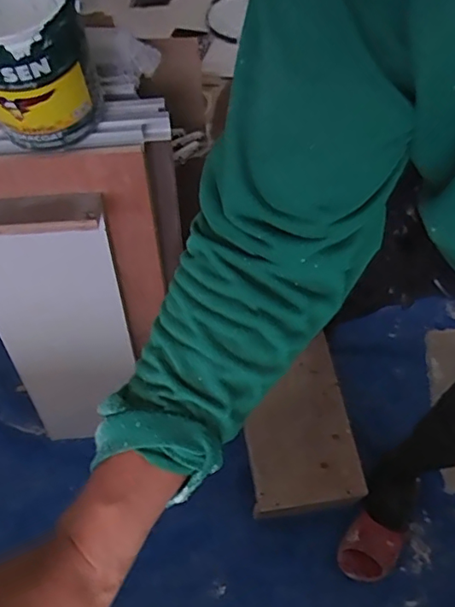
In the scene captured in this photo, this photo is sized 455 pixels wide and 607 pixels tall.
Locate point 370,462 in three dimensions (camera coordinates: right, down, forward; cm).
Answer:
(36.4, 40.8, 138.7)

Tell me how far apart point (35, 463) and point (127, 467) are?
3.636 feet

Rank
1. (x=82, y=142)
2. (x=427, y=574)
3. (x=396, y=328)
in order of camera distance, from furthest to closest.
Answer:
1. (x=396, y=328)
2. (x=427, y=574)
3. (x=82, y=142)

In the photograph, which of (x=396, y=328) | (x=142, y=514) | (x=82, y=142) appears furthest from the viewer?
(x=396, y=328)

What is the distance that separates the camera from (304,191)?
299mm

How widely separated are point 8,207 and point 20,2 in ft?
0.949

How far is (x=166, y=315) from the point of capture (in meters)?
0.363

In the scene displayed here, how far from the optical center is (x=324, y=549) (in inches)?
47.16

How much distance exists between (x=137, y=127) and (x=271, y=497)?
0.772 m

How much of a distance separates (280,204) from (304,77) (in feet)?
0.232

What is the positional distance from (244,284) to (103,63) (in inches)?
25.04

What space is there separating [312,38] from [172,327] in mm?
191

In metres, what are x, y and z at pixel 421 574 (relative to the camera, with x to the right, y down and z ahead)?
(0.426, 0.598, 1.193)

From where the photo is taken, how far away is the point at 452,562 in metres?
1.200

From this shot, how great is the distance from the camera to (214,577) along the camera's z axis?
1.177 metres

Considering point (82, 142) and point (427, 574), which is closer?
point (82, 142)

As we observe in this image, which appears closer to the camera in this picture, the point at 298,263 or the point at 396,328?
the point at 298,263

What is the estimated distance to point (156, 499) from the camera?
13.07 inches

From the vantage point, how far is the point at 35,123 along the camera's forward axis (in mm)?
734

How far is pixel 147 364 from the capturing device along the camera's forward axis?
356 mm

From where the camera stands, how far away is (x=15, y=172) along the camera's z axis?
0.827m

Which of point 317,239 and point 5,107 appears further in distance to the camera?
point 5,107

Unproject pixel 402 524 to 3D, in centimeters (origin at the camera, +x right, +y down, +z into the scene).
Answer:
(38.7, 48.9, 119.9)
